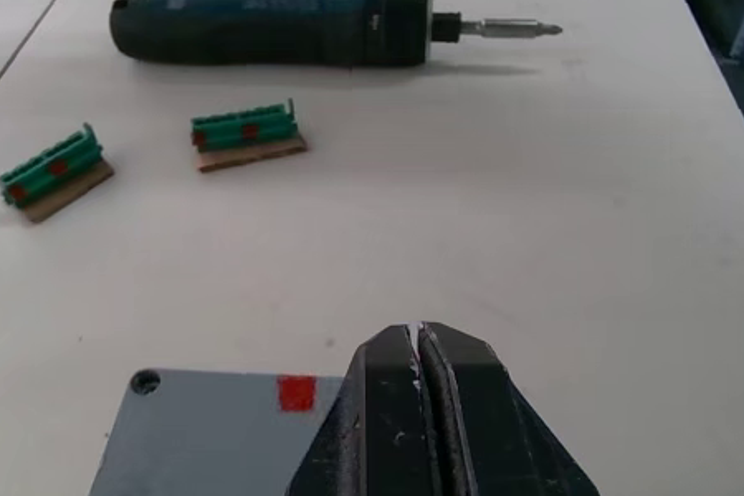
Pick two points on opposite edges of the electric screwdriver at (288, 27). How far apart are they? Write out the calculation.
True span ≈ 23.3 cm
Endpoints: (111, 27), (559, 27)
Span in the image = 559 − 111 = 448 px
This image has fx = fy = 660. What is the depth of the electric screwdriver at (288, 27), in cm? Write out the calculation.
Distance from the camera = focal length × true span / span in the image = 660 × 23.3 / 448 = 34.3 cm
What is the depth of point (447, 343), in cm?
8.2
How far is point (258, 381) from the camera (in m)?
0.162
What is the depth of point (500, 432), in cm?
6.8
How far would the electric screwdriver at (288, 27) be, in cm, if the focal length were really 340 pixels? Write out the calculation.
Distance from the camera = focal length × true span / span in the image = 340 × 23.3 / 448 = 17.7 cm
